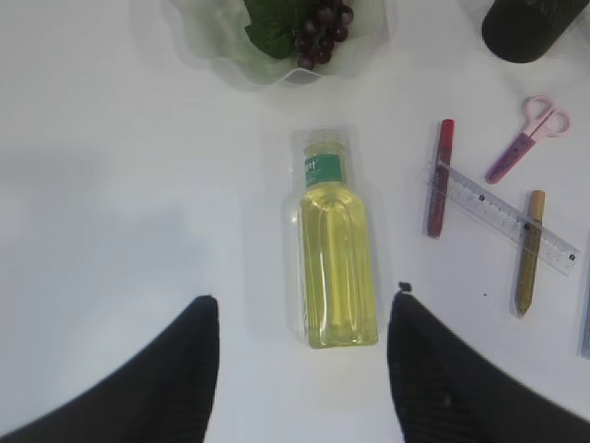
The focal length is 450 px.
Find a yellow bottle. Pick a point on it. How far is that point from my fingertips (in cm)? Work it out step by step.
Where the fingertips would meet: pixel (304, 326), depth ≈ 12.0 cm
Yellow bottle: pixel (341, 313), depth ≈ 37.5 cm
Forward = object depth − fingertip depth = 37.5 − 12.0 = 25.5 cm
Right of the fingertips ≈ 3.6 cm
Down from the fingertips ≈ 5.6 cm
Straight-line distance = √(forward² + right² + down²) = √(25.5² + 3.6² + 5.6²) = 26.4 cm
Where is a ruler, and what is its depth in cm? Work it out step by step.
Pixel: (511, 221)
Opposite edges: (494, 227), (509, 205)
Span in pixels = √((509 − 494)² + (227 − 205)²) = 27 px
True span ≈ 2.8 cm
Depth = focal length × true span ÷ span in pixels = 450 × 2.8 ÷ 27 = 46.7 cm
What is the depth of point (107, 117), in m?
0.486
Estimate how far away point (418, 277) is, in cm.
44.3
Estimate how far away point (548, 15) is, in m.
0.445
